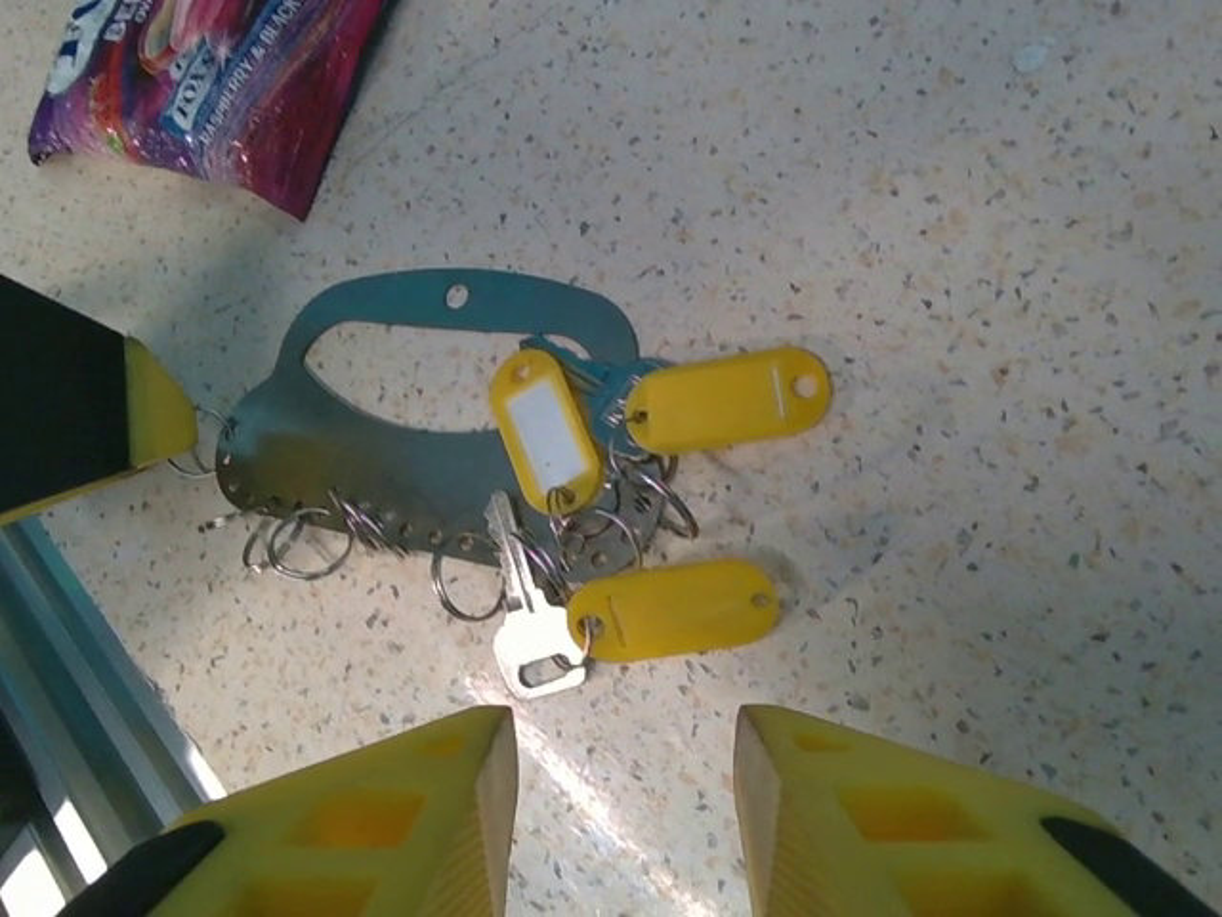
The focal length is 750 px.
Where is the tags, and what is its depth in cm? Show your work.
Position in the image: (726, 400)
Endpoints: (625, 419), (830, 383)
Size in the image = sqrt((830 - 625)^2 + (419 - 383)^2) = 208 px
Real size ≈ 4.9 cm
Depth = focal length * real size / size in the image = 750 * 4.9 / 208 = 17.7 cm
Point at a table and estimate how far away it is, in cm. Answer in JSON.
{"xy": [993, 230], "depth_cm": 17.0}
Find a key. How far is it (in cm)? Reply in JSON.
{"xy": [520, 633], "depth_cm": 18.8}
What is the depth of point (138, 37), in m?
0.26
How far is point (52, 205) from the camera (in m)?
0.31
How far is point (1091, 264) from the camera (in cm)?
16.1
